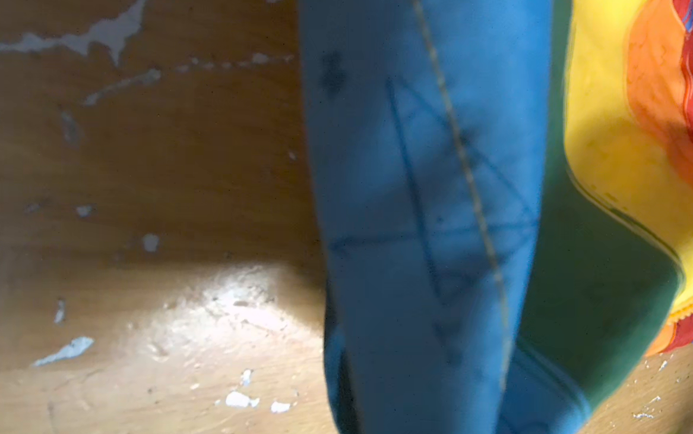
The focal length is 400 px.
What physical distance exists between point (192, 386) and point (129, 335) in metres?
0.024

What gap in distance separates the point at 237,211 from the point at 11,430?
7.1 centimetres

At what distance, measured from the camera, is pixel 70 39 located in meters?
0.096

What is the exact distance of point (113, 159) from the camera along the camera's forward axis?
10.5 centimetres

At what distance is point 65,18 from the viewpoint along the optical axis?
3.72 inches

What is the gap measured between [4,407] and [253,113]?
0.289 ft

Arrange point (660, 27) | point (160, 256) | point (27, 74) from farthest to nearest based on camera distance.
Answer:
1. point (660, 27)
2. point (160, 256)
3. point (27, 74)

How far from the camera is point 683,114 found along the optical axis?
0.161 meters

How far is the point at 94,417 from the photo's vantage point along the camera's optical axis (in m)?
0.121

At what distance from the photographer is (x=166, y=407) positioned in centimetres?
12.8

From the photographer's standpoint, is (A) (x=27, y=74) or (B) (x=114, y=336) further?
(B) (x=114, y=336)

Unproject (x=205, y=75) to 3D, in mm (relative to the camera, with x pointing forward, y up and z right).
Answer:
(107, 32, -33)

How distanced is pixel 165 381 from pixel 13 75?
0.258 feet

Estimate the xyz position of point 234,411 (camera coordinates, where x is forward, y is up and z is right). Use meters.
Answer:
(0.138, -0.059, -0.034)

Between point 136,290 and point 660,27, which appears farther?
point 660,27

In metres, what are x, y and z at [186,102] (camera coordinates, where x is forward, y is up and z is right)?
(0.107, 0.026, -0.037)

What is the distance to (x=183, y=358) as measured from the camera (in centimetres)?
12.6

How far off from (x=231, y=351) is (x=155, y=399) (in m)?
0.022

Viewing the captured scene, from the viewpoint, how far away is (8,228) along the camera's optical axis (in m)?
0.102

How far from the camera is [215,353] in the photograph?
130 millimetres

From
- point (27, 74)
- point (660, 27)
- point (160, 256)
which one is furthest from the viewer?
point (660, 27)

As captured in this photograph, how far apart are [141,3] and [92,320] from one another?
0.236 ft
